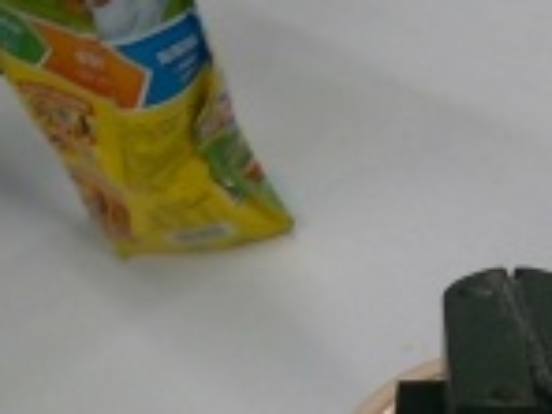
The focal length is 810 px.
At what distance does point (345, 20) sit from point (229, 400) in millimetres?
288

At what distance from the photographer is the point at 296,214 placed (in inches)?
16.81

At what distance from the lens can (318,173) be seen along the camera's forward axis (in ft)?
1.456

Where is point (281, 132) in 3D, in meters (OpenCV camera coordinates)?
(0.006, -0.042, 0.481)

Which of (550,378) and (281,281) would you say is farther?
(281,281)

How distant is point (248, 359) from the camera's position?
1.210ft

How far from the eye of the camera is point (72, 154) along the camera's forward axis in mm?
409

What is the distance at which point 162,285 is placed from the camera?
16.63 inches

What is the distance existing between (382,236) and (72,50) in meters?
0.156

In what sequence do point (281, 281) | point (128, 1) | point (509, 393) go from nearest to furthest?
point (509, 393)
point (128, 1)
point (281, 281)

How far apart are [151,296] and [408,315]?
13.4 centimetres

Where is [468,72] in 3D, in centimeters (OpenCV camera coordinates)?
(11.1, -7.8, 46.7)

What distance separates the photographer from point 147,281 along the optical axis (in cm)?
42.7

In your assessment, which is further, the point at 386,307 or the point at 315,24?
the point at 315,24

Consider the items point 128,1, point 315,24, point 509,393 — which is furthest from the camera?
point 315,24

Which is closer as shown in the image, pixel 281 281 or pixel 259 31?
pixel 281 281

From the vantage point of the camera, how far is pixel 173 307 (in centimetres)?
40.8

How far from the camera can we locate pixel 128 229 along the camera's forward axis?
41.6 centimetres

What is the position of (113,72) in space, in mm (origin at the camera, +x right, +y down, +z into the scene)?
(-61, -51, 346)

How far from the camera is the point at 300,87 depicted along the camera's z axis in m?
0.509

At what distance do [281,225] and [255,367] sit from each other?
78 millimetres

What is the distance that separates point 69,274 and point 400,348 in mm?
193

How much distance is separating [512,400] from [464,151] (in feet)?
1.157
